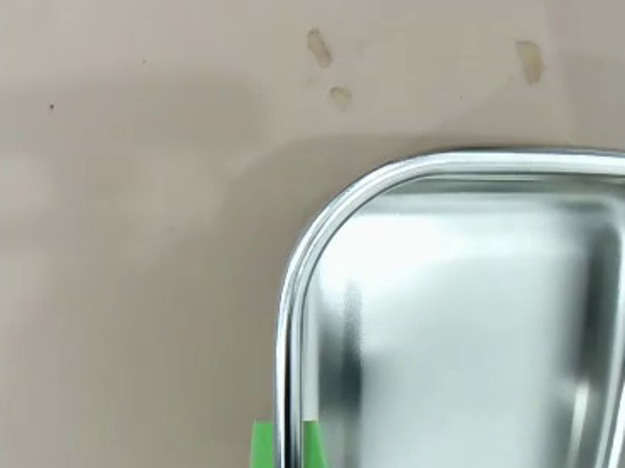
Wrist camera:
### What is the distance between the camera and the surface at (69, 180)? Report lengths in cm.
15.4 centimeters

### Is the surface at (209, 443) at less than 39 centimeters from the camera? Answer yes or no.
Yes

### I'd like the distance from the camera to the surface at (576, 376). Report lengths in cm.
17.6 centimeters

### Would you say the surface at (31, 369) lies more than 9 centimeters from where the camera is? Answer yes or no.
Yes

